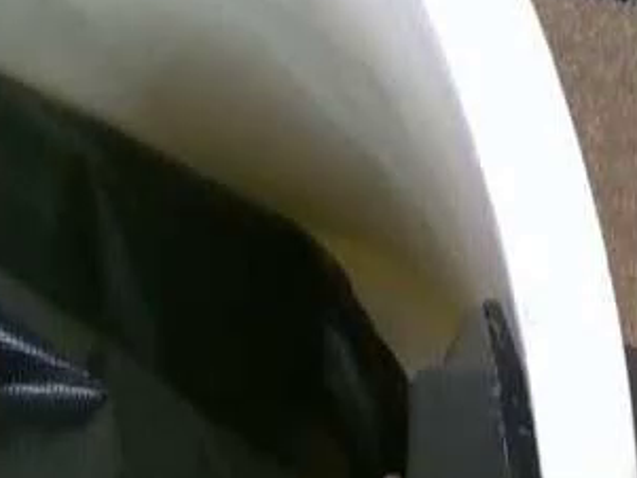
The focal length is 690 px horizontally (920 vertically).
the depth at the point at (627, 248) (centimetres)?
32.1
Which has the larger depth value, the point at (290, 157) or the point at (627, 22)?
point at (627, 22)
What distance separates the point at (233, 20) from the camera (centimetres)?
16.9
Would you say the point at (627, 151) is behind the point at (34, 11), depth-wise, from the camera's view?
yes
